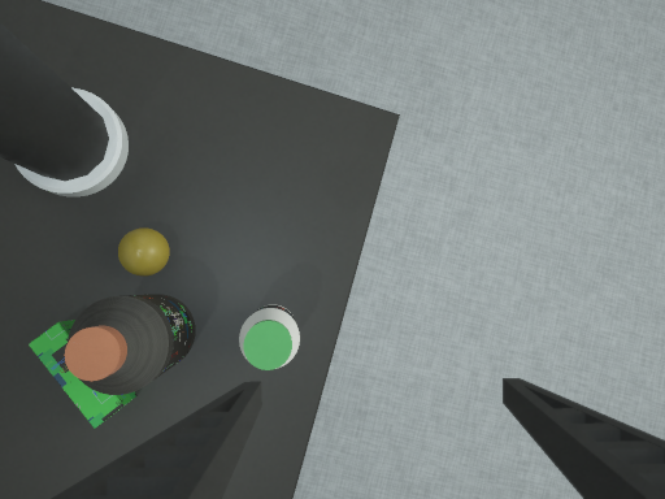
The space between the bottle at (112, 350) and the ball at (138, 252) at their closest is 0.6 inches.
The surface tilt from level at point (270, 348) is 0°.
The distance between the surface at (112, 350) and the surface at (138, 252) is 4.8 inches.
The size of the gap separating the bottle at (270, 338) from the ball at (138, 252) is 3.3 inches.
